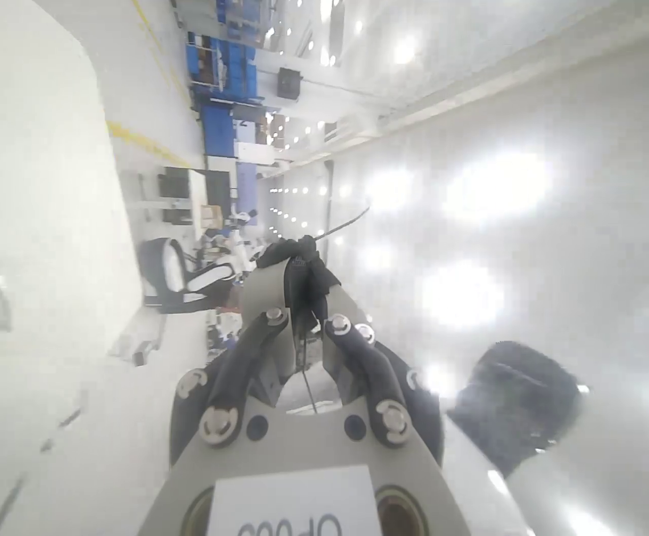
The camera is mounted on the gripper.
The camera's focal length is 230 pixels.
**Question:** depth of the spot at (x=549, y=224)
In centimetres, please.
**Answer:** The depth is 335.7 centimetres.

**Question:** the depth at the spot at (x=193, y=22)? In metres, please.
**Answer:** The depth is 3.929 metres.

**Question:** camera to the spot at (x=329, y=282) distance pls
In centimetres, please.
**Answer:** I'd say 11.5 centimetres.

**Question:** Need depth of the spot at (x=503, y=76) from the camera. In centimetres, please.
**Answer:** 348.1 centimetres or so.

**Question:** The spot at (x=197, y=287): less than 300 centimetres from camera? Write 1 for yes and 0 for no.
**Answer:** 1

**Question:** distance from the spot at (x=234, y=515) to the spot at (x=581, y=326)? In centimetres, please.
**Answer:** Around 448.7 centimetres, point to point.

